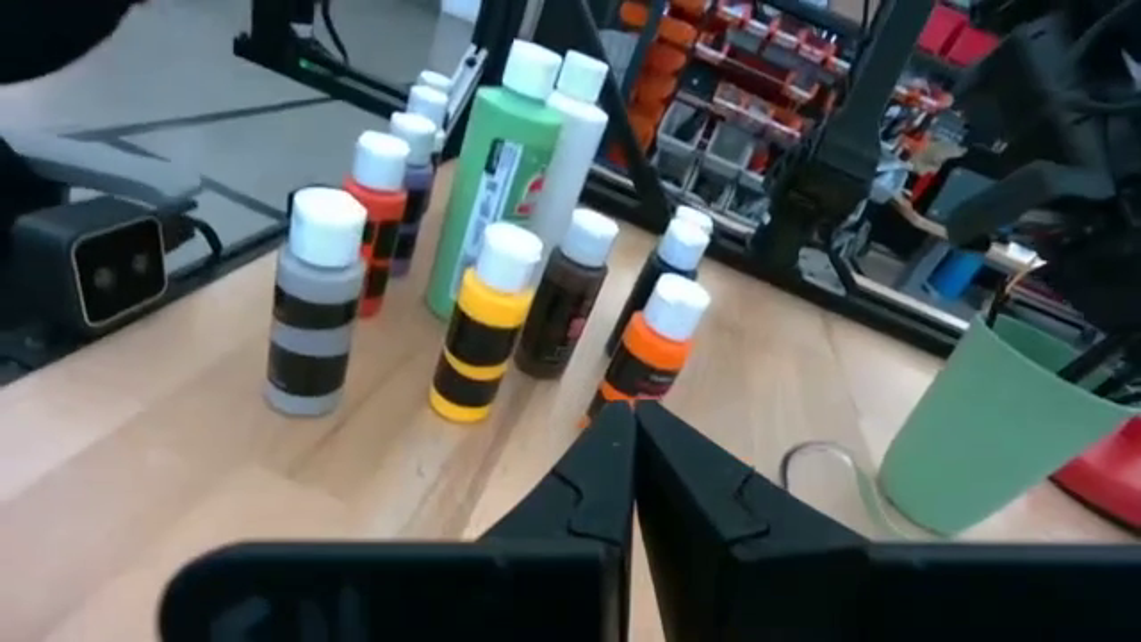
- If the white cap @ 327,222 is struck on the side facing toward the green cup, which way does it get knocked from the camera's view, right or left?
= left
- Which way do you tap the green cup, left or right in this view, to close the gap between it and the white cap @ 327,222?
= left
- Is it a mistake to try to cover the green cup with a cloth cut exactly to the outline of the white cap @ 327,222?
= yes
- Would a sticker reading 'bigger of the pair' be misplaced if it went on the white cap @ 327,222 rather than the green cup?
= yes
